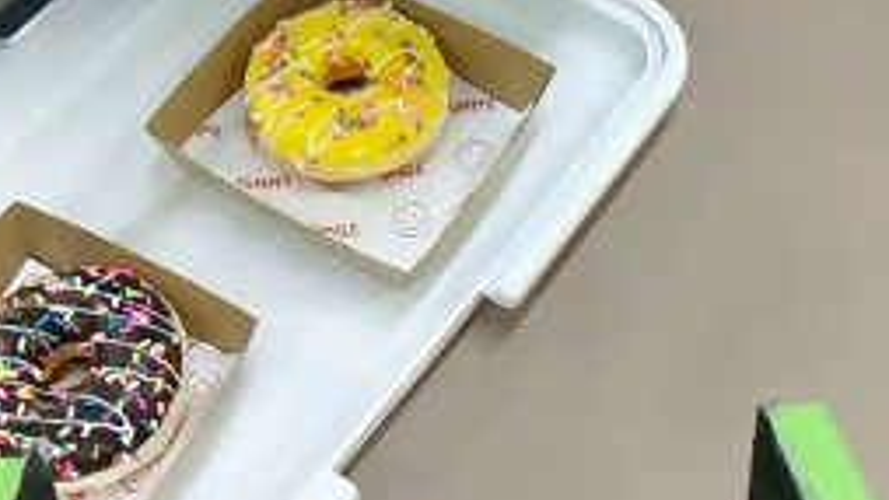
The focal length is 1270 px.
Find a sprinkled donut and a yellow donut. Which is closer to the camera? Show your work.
Sprinkled donut: pixel (68, 382), depth ≈ 47.3 cm
Yellow donut: pixel (348, 89), depth ≈ 57.8 cm
Comparison: 47.3 < 57.8
Closer: sprinkled donut
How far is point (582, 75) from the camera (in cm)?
59.9
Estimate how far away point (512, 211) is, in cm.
54.8
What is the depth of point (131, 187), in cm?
57.4
